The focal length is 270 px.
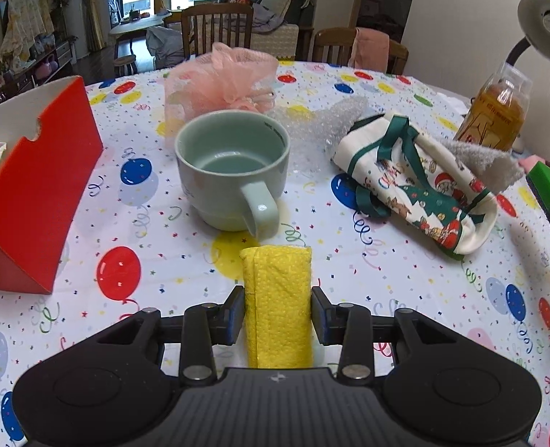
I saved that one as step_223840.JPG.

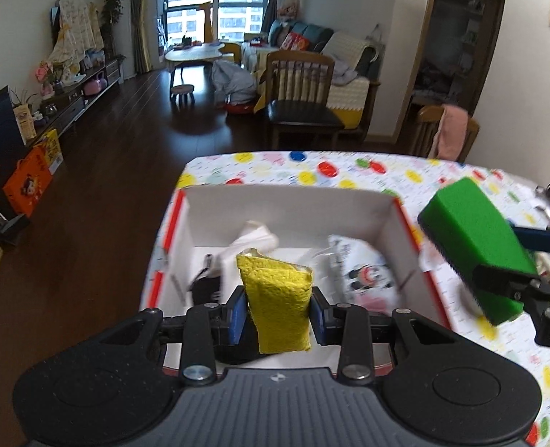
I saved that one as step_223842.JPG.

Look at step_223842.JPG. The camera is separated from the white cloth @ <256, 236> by three hundred forty-one millimetres.
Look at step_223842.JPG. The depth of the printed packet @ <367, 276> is three hundred twenty-three millimetres.
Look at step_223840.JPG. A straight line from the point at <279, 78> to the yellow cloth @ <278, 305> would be four hundred forty-one millimetres long.
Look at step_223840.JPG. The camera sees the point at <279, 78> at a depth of four hundred forty-six millimetres.
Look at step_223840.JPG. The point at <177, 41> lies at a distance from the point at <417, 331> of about two thousand five hundred thirty-three millimetres.
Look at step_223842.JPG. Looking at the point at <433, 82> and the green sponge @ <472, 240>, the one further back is the point at <433, 82>.
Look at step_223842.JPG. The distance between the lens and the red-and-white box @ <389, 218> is three hundred forty-nine millimetres.
